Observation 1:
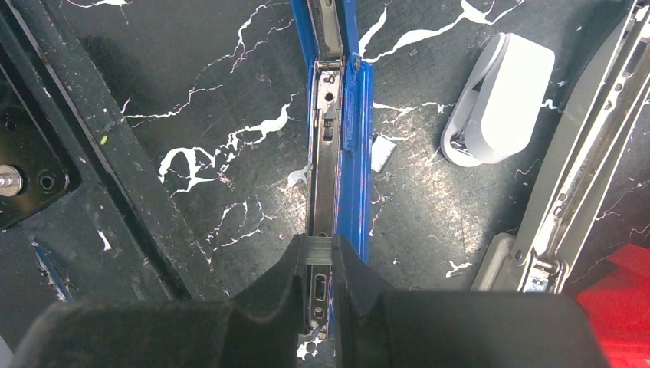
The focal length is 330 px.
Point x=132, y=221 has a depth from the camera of 0.218 meters.
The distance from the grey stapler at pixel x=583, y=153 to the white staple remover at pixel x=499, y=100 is 0.058 meters.
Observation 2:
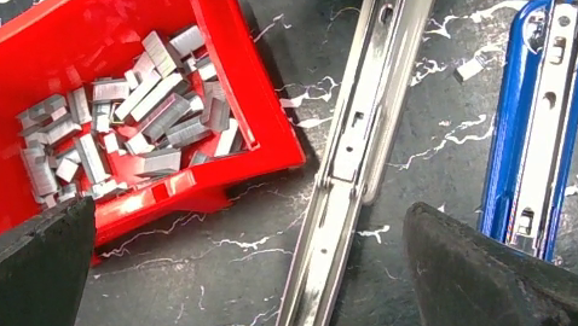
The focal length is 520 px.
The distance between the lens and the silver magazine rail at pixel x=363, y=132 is 0.262 meters.
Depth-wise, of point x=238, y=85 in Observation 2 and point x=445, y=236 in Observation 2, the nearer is point x=445, y=236 in Observation 2.
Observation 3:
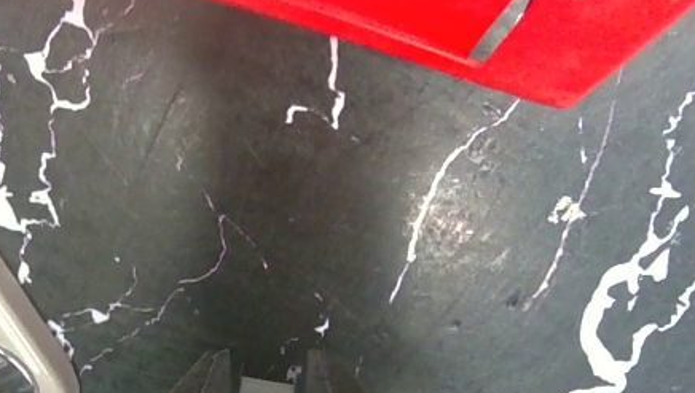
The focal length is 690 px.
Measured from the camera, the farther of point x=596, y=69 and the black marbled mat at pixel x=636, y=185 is the black marbled mat at pixel x=636, y=185.
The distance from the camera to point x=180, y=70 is 0.128 meters.
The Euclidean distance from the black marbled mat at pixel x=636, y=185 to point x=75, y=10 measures 0.110 meters.
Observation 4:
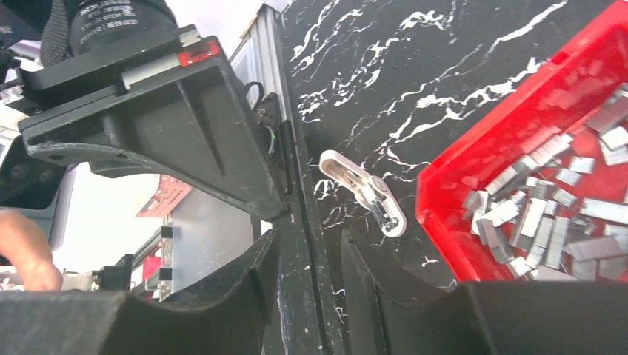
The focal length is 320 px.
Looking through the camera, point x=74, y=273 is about 0.957 meters away.
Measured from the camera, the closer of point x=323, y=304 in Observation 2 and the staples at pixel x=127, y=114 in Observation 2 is point x=323, y=304 in Observation 2.
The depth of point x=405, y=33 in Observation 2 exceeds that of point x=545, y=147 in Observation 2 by 0.038 meters.
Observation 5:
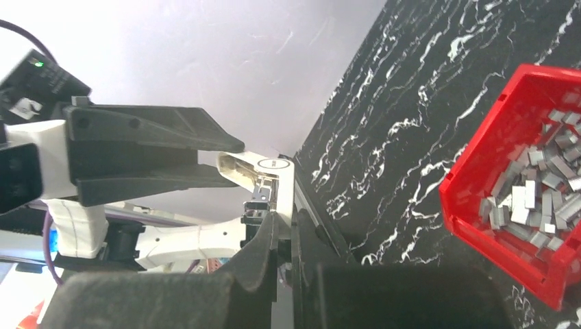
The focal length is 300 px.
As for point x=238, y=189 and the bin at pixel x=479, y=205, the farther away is point x=238, y=189.
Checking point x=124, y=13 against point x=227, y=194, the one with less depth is point x=124, y=13.
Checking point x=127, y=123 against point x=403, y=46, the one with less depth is point x=127, y=123.
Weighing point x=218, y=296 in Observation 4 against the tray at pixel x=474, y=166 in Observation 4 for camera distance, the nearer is point x=218, y=296 in Observation 4.
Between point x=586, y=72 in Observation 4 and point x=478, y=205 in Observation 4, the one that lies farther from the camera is point x=478, y=205 in Observation 4.
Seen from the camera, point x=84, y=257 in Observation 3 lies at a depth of 0.140 meters.
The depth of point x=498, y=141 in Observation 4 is 0.223 meters.
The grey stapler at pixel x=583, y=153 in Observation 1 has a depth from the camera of 0.159 meters.
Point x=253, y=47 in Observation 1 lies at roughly 0.189 meters from the camera.
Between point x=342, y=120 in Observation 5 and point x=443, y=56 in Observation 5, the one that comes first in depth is point x=443, y=56 in Observation 5.
